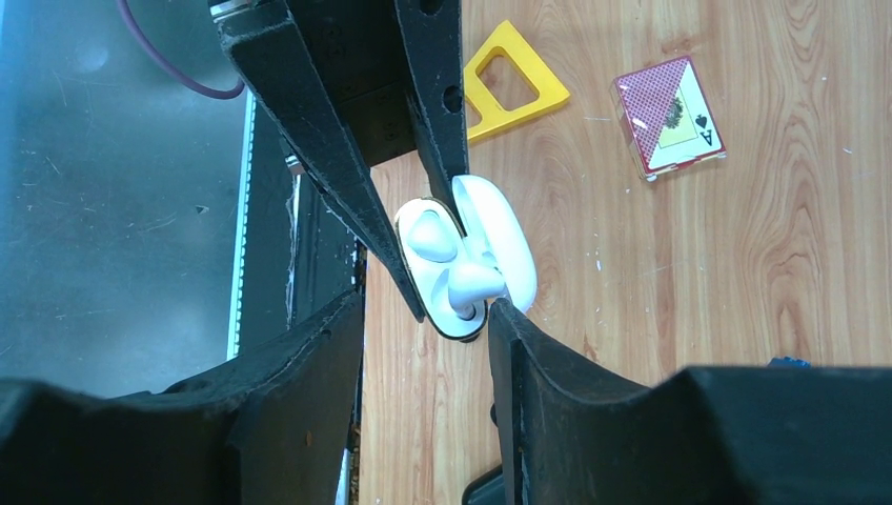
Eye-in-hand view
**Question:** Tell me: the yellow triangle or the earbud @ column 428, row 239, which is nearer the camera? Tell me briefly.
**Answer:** Going with the earbud.

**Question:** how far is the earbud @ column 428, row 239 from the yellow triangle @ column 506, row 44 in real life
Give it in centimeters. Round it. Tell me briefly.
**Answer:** Somewhere around 32 centimeters.

